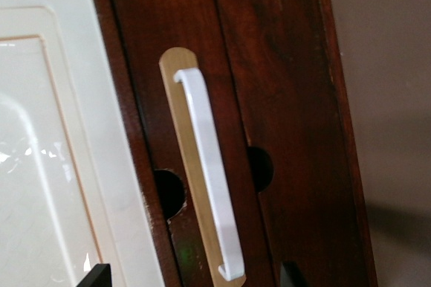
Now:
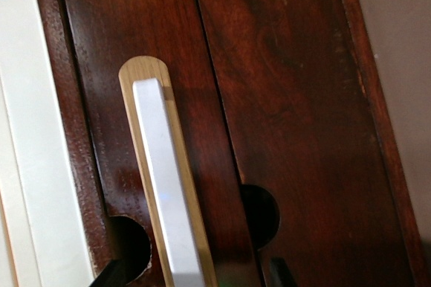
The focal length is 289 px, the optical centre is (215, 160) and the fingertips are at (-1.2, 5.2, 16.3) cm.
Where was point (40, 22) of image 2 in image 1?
[95, 15]
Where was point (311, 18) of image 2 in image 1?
[299, 22]
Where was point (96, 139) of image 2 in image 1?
[144, 112]
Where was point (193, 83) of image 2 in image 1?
[214, 70]
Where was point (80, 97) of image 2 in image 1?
[129, 78]
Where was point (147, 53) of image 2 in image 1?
[180, 44]
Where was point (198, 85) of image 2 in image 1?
[217, 72]
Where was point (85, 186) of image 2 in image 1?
[137, 148]
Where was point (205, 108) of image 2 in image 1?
[223, 89]
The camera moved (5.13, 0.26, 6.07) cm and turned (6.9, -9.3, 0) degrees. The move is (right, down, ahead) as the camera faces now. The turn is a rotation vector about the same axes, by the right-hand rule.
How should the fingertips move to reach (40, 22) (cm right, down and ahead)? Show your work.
Same point in image 1: (95, 15)
Lens distortion: small
With the camera's turn undone = (95, 15) rotated by (-6.9, 9.3, 0) degrees = (151, 62)
Disparity in x = 151 - 40 = 111 px
Pixels from centre = 151 - 215 = -64 px
Depth = (focal length * move right - pixels from centre * move ahead) / disparity = (289 * 5.13 - (-64) * 6.07) / 111 = (1482.57 - (-388.48)) / 111 = 1871.05 / 111 = 16.9 cm
Right of the camera = (x - centre x) * depth / focal length = (40 - 215) * 16.9 / 289 = -10.2 cm
Down from the camera = (y - centre y) * depth / focal length = (22 - 160) * 16.9 / 289 = -8.1 cm
From the fingertips = (right, down, depth) - fingertips = (-10.2, -8.1, 16.9) - (-1.2, 5.2, 16.3) = (-9.0, -13.3, 0.6) cm
If I closed now, would that point be between the fingertips? no
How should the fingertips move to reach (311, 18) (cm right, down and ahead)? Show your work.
Same point in image 1: (299, 22)
Lens distortion: small
With the camera's turn undone = (299, 22) rotated by (-6.9, 9.3, 0) degrees = (347, 56)
Disparity in y = 56 - 18 = 38 px
Pixels from centre = 56 - 160 = -104 px
Depth = (focal length * move down - pixels from centre * move ahead) / disparity = (289 * 0.26 - (-104) * 6.07) / 38 = (75.14 - (-631.28)) / 38 = 706.42 / 38 = 18.6 cm
Right of the camera = (x - centre x) * depth / focal length = (311 - 215) * 18.6 / 289 = 6.2 cm
Down from the camera = (y - centre y) * depth / focal length = (18 - 160) * 18.6 / 289 = -9.1 cm
From the fingertips = (right, down, depth) - fingertips = (6.2, -9.1, 18.6) - (-1.2, 5.2, 16.3) = (7.4, -14.3, 2.3) cm
If I closed now, would that point be between the fingertips? no
